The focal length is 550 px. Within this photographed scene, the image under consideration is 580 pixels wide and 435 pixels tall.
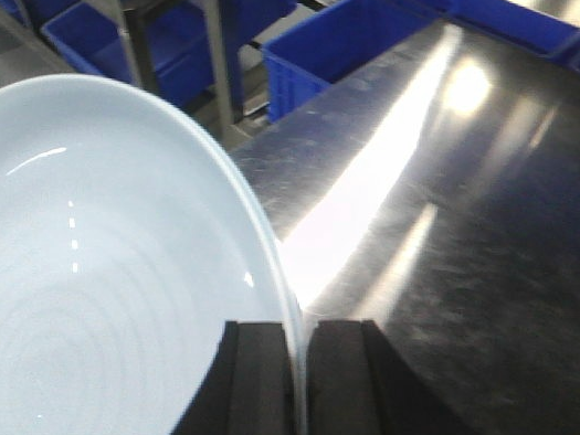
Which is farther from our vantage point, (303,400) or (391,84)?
(391,84)

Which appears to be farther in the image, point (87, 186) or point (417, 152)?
point (417, 152)

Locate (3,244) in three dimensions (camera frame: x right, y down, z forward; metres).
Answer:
(-0.129, 0.012, 0.250)

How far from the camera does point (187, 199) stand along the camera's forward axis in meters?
0.184

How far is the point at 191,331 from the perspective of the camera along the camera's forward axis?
0.194m

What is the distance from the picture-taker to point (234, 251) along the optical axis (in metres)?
0.175

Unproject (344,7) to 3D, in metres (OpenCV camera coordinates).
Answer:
(0.115, -0.449, 1.164)

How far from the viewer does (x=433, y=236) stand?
0.487 metres

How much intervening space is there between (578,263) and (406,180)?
16.9 centimetres

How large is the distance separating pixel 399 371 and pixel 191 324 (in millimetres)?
114

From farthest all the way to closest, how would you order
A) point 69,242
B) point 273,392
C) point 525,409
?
point 525,409 → point 69,242 → point 273,392

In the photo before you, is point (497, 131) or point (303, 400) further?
point (497, 131)

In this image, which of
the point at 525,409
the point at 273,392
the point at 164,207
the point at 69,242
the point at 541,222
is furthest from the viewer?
the point at 541,222

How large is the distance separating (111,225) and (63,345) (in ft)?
0.194

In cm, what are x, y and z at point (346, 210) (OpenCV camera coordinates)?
(5.3, -0.7, 51.3)

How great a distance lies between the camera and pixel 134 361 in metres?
0.234

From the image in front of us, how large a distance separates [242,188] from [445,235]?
377 mm

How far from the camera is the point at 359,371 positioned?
0.095 m

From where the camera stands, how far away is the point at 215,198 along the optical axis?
161 mm

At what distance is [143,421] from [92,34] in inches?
66.57

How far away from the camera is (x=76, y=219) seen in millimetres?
283

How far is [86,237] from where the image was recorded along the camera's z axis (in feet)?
0.926

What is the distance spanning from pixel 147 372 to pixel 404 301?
24.9 cm
